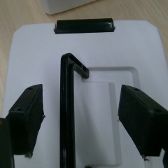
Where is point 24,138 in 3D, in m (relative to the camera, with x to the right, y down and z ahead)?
(-0.029, 0.027, 0.071)

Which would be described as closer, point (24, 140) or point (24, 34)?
point (24, 140)

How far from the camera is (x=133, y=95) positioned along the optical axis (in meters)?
0.089

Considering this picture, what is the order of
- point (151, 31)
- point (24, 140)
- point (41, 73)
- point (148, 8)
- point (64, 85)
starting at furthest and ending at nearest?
point (148, 8) > point (151, 31) > point (41, 73) > point (64, 85) > point (24, 140)

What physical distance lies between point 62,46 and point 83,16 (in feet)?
0.254

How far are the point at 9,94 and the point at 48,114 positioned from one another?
0.047 meters

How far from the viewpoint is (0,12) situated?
0.708 feet

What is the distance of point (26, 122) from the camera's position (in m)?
0.069

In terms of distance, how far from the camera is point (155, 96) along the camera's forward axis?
163 mm

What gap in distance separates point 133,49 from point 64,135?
0.426ft

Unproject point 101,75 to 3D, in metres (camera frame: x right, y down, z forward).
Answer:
(0.019, -0.009, 0.168)

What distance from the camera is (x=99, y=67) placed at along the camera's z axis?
168mm

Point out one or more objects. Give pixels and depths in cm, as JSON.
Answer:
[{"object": "black latch", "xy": [84, 25], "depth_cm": 17.9}]

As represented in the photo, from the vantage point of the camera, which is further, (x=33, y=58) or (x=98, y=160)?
(x=33, y=58)

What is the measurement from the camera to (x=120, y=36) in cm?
18.0

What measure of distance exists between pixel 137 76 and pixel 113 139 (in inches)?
2.75

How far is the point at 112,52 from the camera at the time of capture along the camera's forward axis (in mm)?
174

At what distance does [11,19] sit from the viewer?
0.213 meters
